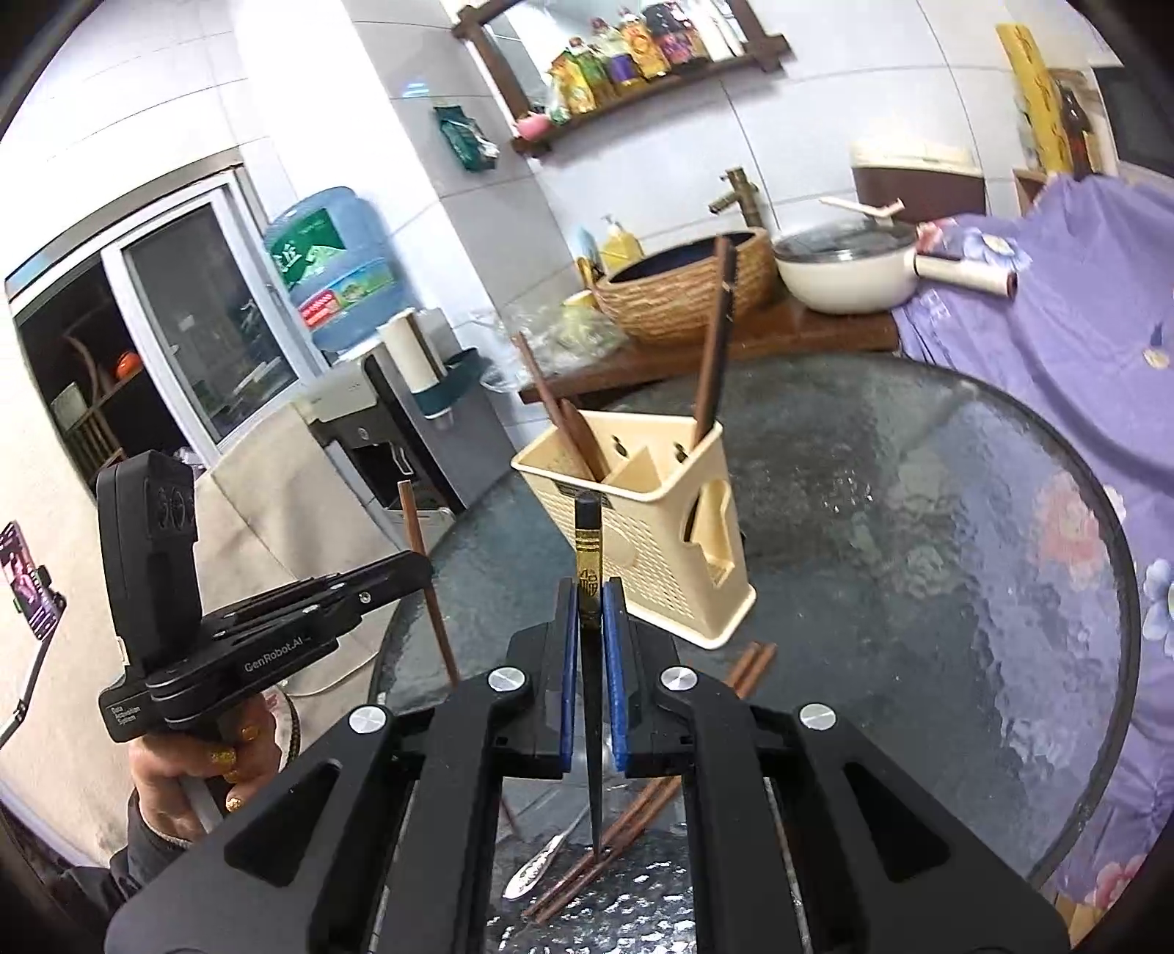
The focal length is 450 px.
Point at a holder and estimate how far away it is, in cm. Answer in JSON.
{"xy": [690, 588], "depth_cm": 27.3}
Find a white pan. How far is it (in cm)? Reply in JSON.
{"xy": [858, 266], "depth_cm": 55.5}
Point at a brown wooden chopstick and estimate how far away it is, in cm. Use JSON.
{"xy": [752, 664], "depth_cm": 28.4}
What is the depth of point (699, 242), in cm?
96.4
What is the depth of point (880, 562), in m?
0.30
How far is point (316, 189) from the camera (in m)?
0.92
